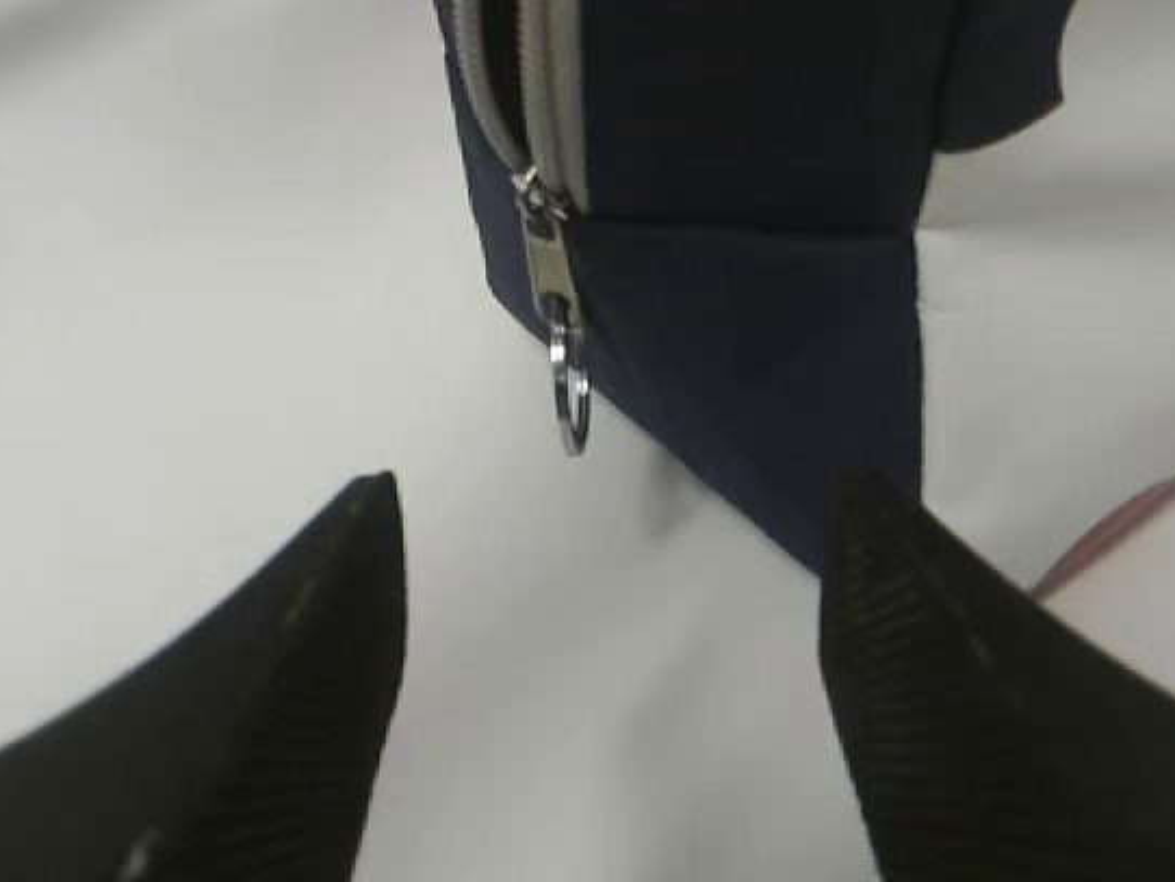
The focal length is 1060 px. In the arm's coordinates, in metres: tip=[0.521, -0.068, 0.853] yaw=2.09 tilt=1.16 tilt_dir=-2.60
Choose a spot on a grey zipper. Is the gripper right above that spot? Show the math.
Grey zipper: pixel (545, 165)
Going straight down, the gripper lands at: (629, 822)
Error right in the image ≈ -0.009 m
Error up in the image ≈ 0.061 m
Image right, in the arm's axes = (cos(yaw), sin(yaw)) = (cos(2.09), sin(2.09)) = (-0.496, 0.868)
Image up, in the arm's axes = (-sin(yaw), cos(yaw)) = (-0.868, -0.496)
Move = error right * image right + error up * image up = -0.009 * (-0.496, 0.868) + 0.061 * (-0.868, -0.496) = (-0.048, -0.038) m
Target = tip + move = (0.521, -0.068) + (-0.048, -0.038) = (0.473, -0.106) m
Length of the move = sqrt((-0.048)^2 + (-0.038)^2) = 0.061 m
Lined up (within 0.02 m)? 0.061 >= 0.02, so no
